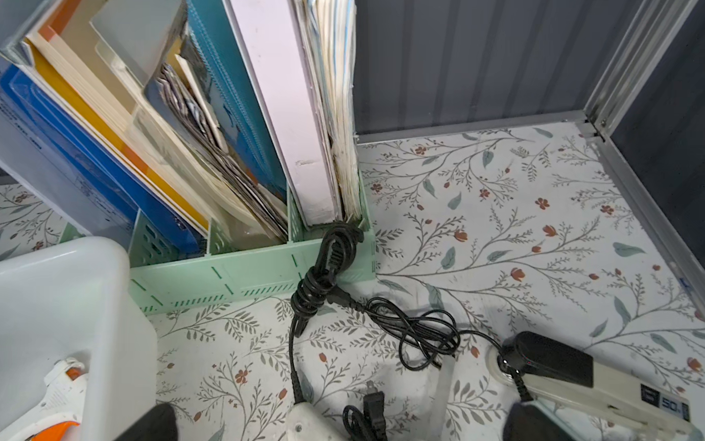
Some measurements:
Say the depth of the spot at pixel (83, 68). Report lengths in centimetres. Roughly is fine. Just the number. 26
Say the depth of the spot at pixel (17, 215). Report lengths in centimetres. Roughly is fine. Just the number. 51
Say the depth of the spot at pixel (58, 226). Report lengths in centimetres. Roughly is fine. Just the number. 49
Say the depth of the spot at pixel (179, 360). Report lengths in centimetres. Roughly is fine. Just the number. 37
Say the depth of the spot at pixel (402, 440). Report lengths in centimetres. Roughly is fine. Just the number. 31
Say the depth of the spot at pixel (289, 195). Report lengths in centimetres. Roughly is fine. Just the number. 37
